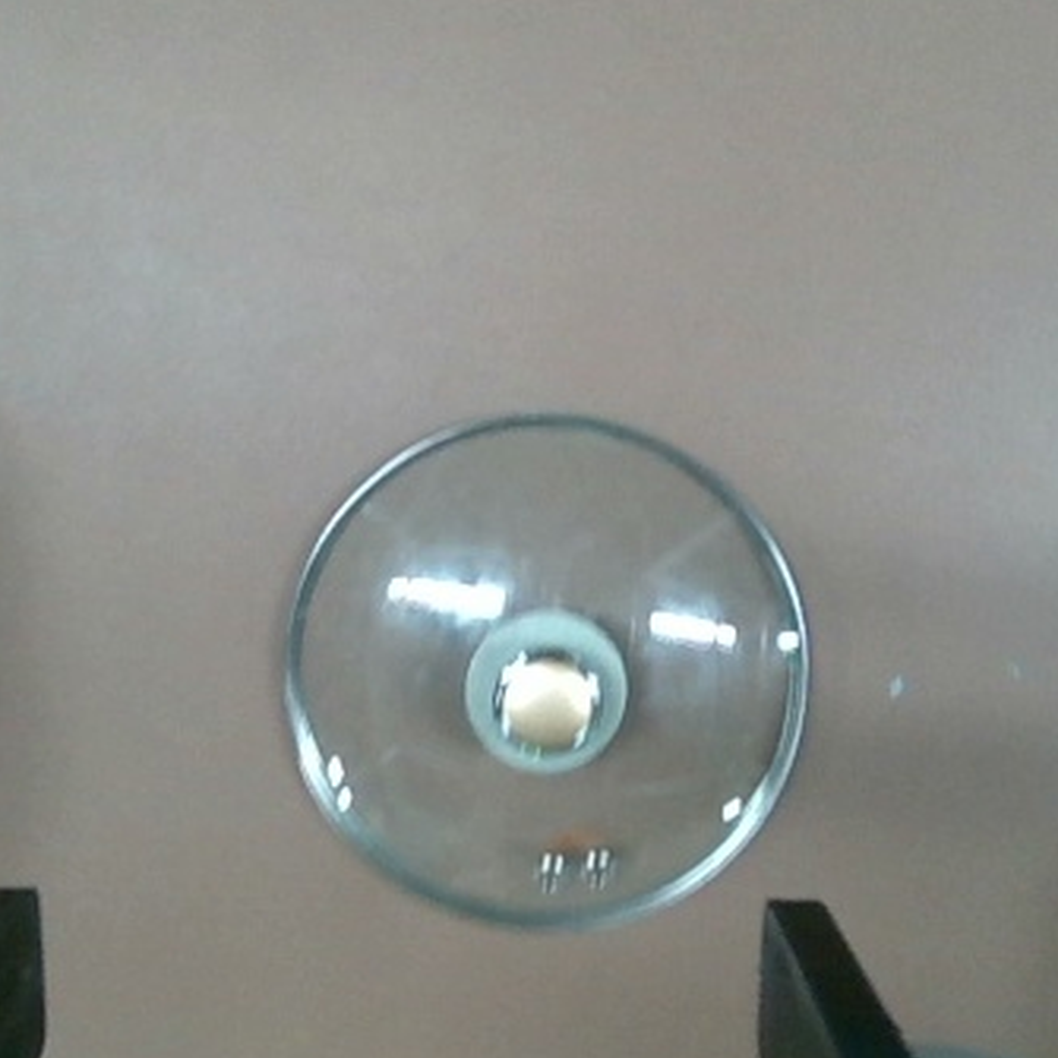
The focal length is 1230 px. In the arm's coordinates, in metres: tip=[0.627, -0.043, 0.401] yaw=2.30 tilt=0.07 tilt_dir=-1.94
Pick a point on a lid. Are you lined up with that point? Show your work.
Lid: at (551, 630)
Going straight down, the gripper lands at: (489, 616)
Error right in the image ≈ 0.028 m
Error up in the image ≈ -0.002 m
Image right, in the arm's axes = (cos(yaw), sin(yaw)) = (cos(2.30), sin(2.30)) = (-0.666, 0.746)
Image up, in the arm's axes = (-sin(yaw), cos(yaw)) = (-0.746, -0.666)
Move = error right × image right + error up × image up = 0.028 × (-0.666, 0.746) + (-0.002) × (-0.746, -0.666) = (-0.017, 0.022) m
Goal = tip + move = (0.627, -0.043) + (-0.017, 0.022) = (0.610, -0.021) m
Length of the move = √((-0.017)² + 0.022²) = 0.028 m
Lined up (within 0.02 m)? 0.028 ≥ 0.02, so no
